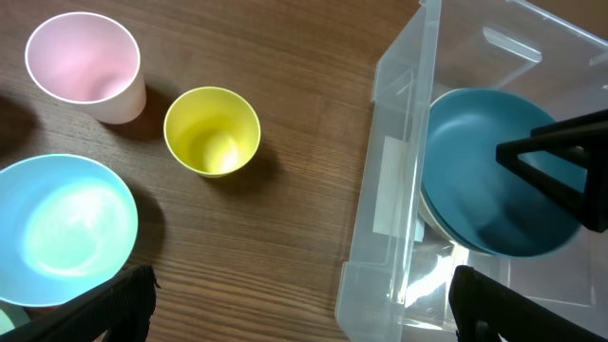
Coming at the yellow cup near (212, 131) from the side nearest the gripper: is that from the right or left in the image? right
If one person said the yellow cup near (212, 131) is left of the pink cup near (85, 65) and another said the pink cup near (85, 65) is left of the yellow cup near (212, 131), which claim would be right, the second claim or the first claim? the second claim
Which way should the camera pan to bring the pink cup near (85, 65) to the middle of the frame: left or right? left
